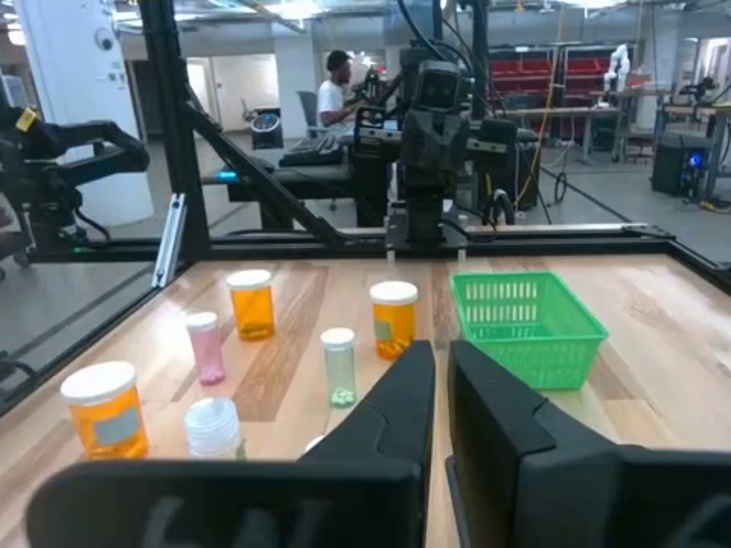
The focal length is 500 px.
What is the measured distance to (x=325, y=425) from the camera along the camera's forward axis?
388 mm

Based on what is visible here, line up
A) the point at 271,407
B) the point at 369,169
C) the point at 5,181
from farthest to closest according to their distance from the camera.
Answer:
1. the point at 369,169
2. the point at 5,181
3. the point at 271,407

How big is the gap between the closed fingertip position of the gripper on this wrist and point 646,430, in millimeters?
331

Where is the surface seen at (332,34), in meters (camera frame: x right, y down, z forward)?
(-0.249, -1.857, 3.830)

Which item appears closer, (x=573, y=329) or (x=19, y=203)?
(x=573, y=329)

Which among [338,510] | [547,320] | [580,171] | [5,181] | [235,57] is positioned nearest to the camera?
[338,510]

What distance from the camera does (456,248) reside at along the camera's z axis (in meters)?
0.726

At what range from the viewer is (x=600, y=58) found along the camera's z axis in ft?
12.912

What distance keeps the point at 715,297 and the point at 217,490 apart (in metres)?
0.678

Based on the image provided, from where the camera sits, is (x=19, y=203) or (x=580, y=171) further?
(x=580, y=171)

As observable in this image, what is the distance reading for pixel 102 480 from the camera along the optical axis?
3.6cm

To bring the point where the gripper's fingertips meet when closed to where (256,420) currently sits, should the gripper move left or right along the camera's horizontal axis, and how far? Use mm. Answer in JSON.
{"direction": "left", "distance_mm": 103}

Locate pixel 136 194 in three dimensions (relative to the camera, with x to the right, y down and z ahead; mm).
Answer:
(-1532, -535, 3375)

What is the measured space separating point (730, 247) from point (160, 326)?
2914 mm

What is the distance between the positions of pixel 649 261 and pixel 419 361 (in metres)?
0.721

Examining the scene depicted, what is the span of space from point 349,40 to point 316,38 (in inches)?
10.25

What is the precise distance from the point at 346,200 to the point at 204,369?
0.764m

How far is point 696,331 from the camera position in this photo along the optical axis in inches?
19.29

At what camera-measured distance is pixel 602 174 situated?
13.840 feet

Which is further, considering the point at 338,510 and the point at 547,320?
the point at 547,320

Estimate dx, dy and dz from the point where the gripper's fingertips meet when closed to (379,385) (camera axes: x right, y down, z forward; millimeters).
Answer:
(-14, -1, -28)

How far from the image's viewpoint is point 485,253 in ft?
2.417

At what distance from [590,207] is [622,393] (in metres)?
3.162

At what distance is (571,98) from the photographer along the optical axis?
13.280 ft

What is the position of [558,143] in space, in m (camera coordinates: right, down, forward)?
(1.710, -1.153, 4.272)

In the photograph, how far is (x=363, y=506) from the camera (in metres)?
0.035

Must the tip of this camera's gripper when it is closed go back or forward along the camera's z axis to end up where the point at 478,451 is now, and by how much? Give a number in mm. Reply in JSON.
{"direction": "back", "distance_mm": 33}
